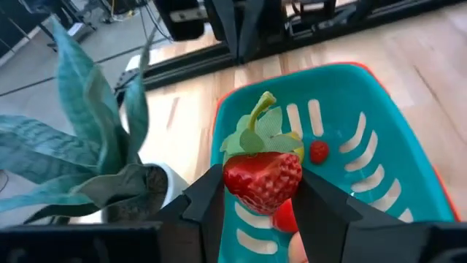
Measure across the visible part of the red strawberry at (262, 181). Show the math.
Physical size ≈ 2.5 cm
Edge pixels: (262, 153), (262, 213)
Apparent size = 213 − 153 = 60 px
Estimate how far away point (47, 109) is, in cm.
239.0
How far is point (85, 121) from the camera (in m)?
0.210
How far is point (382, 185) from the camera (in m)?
0.230
